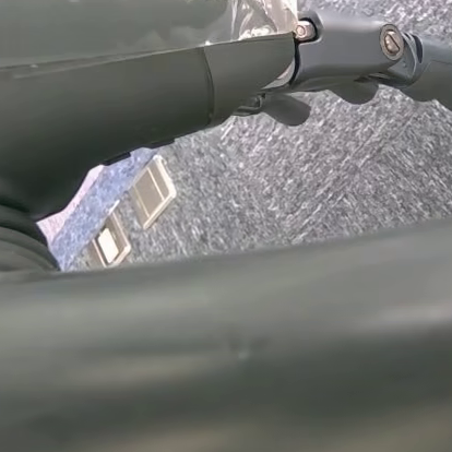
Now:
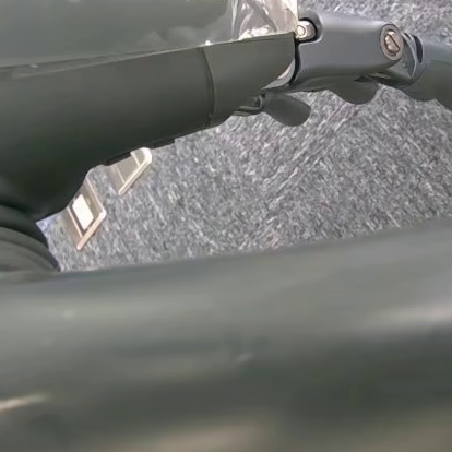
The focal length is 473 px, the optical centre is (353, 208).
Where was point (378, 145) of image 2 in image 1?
[402, 182]
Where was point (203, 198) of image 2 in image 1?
[226, 233]
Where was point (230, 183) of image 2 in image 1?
[254, 219]
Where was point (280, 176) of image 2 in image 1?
[303, 212]
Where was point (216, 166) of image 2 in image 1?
[240, 201]
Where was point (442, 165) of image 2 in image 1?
out of view
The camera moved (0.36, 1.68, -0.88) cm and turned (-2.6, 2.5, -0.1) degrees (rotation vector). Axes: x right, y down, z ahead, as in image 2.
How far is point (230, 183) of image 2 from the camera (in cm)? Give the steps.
Same point in image 1: (254, 219)
Lens distortion: small
Without the rotation = (254, 219) rotated by (2.6, -2.5, 0.1) degrees = (232, 197)
Disparity in y = 197 - 183 = 14 px
Pixels from centre = 197 - 208 = -11 px
Depth = (focal length * move down - pixels from centre * move ahead) / disparity = (473 * 1.68 - (-11) * (-0.88)) / 14 = (794.64 - 9.68) / 14 = 784.96 / 14 = 56.1 cm
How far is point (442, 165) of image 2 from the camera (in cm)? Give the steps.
Same point in image 1: out of view, so can't triangulate
Depth by eye ~ 46.9 cm
